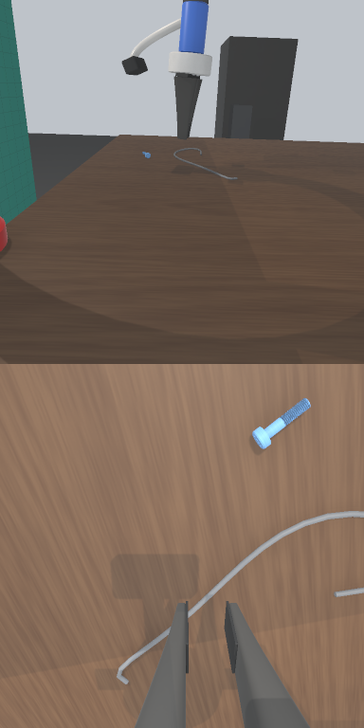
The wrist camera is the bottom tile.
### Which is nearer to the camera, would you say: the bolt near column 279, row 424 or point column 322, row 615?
The bolt near column 279, row 424.

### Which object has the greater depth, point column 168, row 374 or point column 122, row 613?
Point column 122, row 613.

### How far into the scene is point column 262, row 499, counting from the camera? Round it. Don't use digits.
Seventeen centimetres.

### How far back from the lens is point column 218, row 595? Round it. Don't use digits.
Twenty centimetres.

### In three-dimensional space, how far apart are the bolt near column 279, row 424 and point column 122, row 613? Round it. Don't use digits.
Sixteen centimetres.

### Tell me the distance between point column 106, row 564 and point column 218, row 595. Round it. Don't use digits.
Eight centimetres.

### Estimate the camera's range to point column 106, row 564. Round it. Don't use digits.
Nineteen centimetres.

